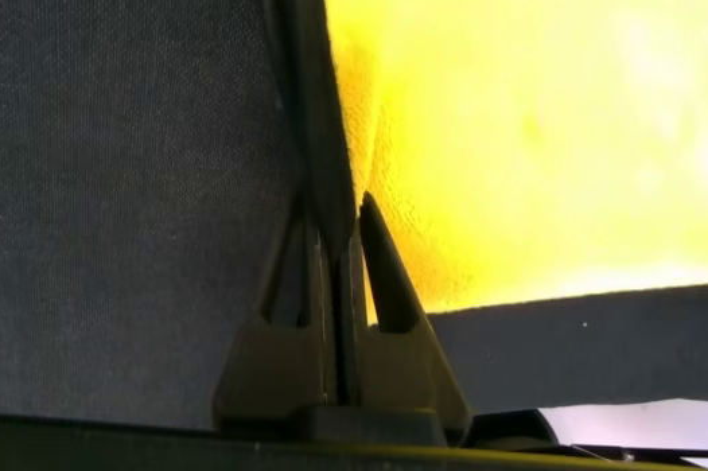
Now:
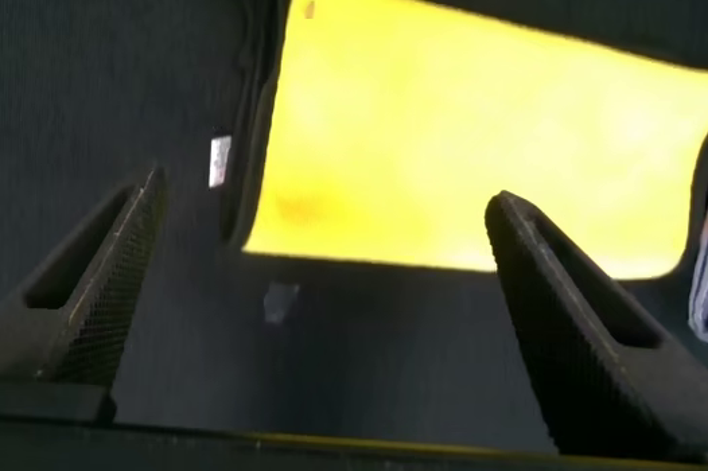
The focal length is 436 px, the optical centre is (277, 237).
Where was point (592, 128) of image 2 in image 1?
out of view
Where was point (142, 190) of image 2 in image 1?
on the gripper
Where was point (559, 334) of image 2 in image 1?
on the gripper
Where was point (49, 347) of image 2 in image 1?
on the gripper
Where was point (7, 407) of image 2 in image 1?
on the gripper
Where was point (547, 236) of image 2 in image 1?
on the gripper
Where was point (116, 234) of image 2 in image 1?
on the gripper
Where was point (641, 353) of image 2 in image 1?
on the gripper
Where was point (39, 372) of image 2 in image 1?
on the gripper
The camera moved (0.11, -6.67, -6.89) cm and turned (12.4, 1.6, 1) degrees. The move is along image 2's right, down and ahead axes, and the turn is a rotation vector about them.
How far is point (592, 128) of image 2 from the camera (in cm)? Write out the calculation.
Match in image 1: out of view, so can't triangulate
Depth by eye ≈ 27.0 cm
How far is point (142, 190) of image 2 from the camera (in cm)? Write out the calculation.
Match in image 1: it moves with the camera, so can't triangulate
Depth by eye ≈ 11.4 cm
